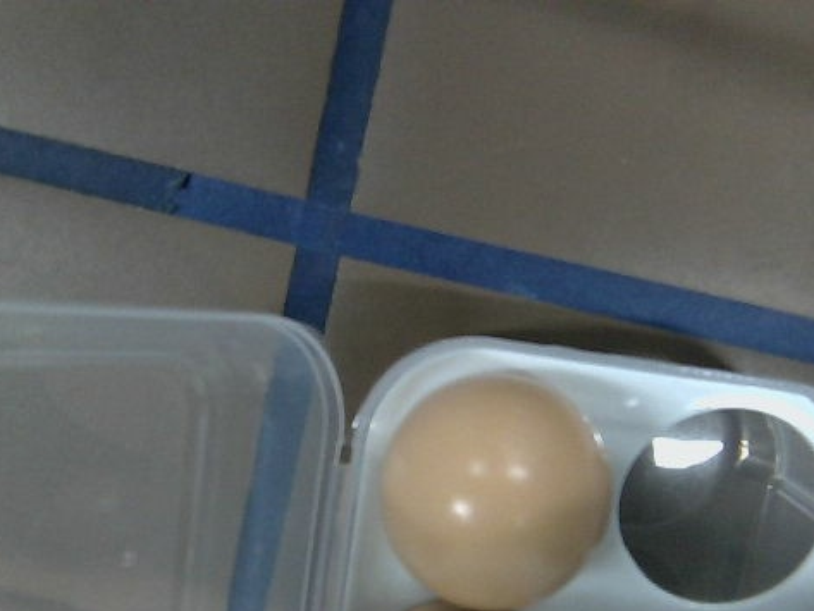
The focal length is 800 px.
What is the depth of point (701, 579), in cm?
17.0
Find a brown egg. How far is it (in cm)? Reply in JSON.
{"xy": [494, 472], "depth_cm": 12.6}
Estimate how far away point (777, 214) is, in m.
0.174
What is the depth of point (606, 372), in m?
0.148
